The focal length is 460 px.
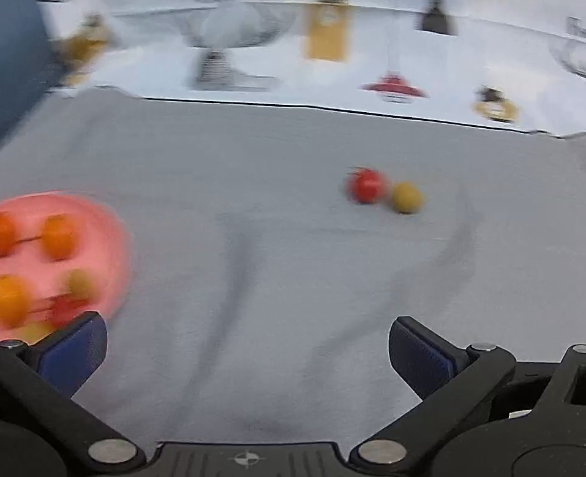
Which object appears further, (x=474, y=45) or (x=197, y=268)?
(x=474, y=45)

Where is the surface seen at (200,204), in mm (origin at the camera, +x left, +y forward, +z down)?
(85, 415, -31)

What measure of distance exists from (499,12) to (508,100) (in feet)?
0.567

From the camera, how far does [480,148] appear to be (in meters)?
0.492

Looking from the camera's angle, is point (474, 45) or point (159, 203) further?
point (474, 45)

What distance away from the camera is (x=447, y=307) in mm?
330

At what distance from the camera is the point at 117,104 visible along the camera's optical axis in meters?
0.544

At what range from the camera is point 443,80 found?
1.952 feet

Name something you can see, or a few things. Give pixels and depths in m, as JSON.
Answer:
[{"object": "plate", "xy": [105, 229], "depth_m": 0.358}]

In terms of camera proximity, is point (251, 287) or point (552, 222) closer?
point (251, 287)

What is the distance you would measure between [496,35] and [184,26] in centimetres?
49.4

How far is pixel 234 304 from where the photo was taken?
330 millimetres

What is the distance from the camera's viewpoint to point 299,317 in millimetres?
322

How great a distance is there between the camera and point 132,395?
0.898ft

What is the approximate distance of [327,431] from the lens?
0.258 metres

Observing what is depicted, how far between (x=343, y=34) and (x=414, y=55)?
0.364 ft

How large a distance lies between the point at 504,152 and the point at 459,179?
8.9cm

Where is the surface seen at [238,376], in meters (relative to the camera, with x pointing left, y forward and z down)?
(0.034, 0.284, 0.089)
